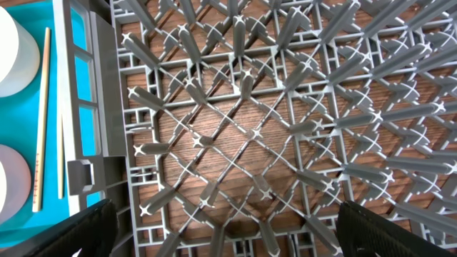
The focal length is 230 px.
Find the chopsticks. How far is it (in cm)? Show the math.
Location: (42, 121)
Opposite edges: (36, 212), (48, 27)
Size in pixels = sqrt((48 - 36)^2 + (212 - 27)^2) = 185 px
True size ≈ 24.2 cm
Distance = focal length * true size / size in pixels = 230 * 24.2 / 185 = 30.1 cm
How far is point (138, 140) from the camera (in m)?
0.29
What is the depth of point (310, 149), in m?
0.28
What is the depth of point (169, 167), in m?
0.29
